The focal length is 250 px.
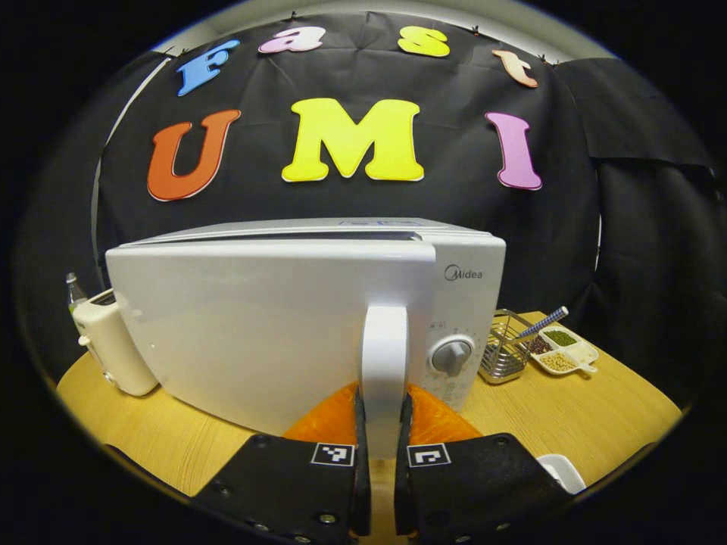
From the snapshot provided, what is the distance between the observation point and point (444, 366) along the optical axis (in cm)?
19.0

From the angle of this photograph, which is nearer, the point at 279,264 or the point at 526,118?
the point at 279,264

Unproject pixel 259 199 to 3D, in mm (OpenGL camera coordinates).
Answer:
(-247, 193, -507)

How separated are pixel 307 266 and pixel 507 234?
0.618m

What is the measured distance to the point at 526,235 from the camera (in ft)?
1.839

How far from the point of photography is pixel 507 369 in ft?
0.904

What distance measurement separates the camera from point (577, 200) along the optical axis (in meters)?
0.530

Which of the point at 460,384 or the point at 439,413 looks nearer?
the point at 439,413

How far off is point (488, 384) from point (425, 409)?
26.6 centimetres

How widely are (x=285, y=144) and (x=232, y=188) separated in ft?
0.574

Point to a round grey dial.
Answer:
(451,356)

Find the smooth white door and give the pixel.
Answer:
(260, 325)

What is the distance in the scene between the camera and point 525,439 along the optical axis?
0.164m

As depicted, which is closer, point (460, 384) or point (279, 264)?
point (279, 264)

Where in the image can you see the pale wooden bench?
(586, 409)

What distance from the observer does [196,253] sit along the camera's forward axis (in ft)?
0.404

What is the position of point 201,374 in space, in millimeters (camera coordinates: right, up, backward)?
(-136, -93, -150)

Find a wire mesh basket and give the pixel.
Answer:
(503,356)

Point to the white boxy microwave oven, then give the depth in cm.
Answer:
[298,318], 12.2 cm

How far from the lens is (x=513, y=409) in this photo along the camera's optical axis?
0.220 meters

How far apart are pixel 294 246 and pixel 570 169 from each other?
0.898m

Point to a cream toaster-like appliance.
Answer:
[113, 347]

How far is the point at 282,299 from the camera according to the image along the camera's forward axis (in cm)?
12.0
